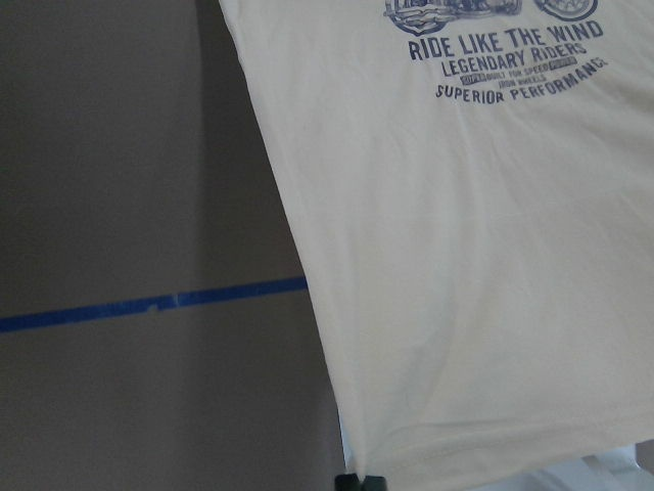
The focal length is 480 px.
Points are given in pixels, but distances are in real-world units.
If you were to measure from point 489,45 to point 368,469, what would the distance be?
0.307 metres

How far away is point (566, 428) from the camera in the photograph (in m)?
0.287

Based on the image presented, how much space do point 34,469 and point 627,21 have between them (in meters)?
0.538

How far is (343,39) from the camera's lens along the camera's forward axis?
343mm

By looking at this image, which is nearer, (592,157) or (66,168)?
(66,168)

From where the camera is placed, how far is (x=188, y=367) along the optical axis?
329 mm

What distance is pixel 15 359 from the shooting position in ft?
1.011

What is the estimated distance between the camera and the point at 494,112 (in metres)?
0.350

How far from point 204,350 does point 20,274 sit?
131 millimetres

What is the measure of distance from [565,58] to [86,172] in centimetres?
35.9

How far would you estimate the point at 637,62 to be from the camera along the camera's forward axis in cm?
36.3

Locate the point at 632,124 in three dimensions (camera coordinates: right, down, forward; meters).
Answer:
(0.230, -0.094, 0.357)

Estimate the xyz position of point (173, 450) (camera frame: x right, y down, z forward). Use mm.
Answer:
(-107, 140, 328)

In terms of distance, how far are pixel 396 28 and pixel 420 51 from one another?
0.024m

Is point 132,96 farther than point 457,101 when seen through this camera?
No

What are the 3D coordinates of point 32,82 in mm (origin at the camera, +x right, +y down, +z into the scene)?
(-194, -109, 311)

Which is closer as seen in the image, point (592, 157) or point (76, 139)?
point (76, 139)

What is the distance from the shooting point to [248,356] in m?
0.338

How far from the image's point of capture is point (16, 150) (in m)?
0.310

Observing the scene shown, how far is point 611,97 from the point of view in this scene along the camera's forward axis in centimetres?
36.1

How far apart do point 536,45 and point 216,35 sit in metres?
0.237
